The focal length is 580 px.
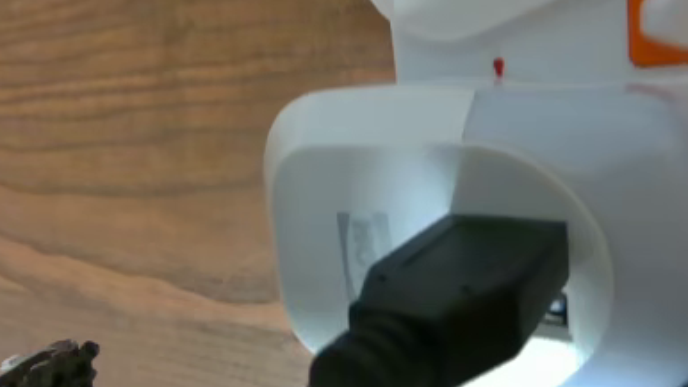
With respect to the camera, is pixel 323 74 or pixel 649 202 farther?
pixel 323 74

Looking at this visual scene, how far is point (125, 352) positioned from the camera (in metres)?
0.227

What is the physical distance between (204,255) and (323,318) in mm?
101

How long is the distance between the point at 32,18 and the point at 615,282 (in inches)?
8.06

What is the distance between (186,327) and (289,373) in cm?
4.3

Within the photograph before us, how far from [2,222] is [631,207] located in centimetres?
25.0

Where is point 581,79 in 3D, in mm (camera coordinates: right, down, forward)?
(40, -19, 95)

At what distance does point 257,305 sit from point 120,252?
2.42 inches

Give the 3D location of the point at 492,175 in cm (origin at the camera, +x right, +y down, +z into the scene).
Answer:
(1.9, -0.2, 7.3)

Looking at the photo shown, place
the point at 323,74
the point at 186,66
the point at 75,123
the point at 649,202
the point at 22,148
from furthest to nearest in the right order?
the point at 22,148 → the point at 75,123 → the point at 186,66 → the point at 323,74 → the point at 649,202

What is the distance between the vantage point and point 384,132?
81 mm

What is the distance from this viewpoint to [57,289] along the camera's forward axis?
0.782ft

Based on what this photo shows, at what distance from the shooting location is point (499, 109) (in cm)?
7.6

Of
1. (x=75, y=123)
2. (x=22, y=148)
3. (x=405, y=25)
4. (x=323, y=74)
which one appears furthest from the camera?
(x=22, y=148)

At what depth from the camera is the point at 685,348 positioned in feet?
0.230

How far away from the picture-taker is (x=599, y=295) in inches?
2.78

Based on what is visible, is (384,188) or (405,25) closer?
(384,188)

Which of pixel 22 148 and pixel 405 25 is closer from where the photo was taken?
pixel 405 25

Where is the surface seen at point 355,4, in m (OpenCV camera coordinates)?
(0.003, -0.047, 0.140)

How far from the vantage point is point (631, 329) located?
7.1cm

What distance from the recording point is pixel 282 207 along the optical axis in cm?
9.6

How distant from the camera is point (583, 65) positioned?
0.094 metres

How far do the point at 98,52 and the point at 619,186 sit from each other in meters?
0.171
